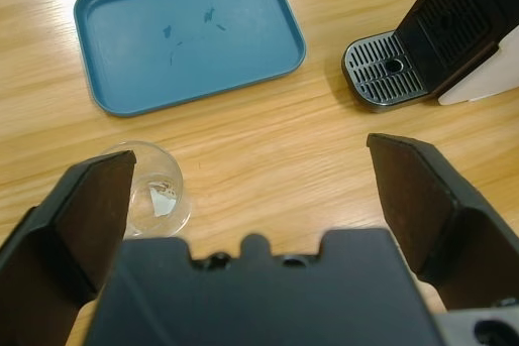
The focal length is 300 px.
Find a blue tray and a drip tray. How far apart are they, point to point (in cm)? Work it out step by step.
Blue tray: at (174, 37), depth: about 34.3 cm
Drip tray: at (380, 73), depth: about 32.1 cm
Difference across the image: about 23.1 cm
Depth difference = 34.3 - 32.1 = 2.2 cm
Distance = sqrt(difference across the image^2 + depth difference^2) = sqrt(23.1^2 + 2.2^2) = 23.2 cm
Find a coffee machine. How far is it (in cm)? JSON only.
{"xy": [481, 33], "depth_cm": 24.4}
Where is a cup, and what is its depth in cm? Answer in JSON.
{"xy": [161, 205], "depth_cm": 29.0}
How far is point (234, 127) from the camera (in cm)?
32.0
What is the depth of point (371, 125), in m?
0.330
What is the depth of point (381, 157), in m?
0.110
